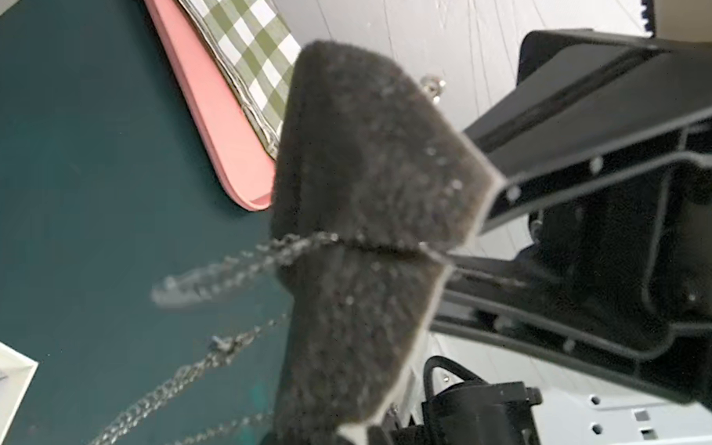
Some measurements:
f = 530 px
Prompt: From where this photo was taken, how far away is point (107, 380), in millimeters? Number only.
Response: 268

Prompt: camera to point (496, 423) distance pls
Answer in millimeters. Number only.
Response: 380

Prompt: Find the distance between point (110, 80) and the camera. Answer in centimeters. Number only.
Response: 33.2

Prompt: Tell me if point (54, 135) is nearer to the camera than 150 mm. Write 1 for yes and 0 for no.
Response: 0

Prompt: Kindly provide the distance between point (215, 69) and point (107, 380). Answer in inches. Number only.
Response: 10.5

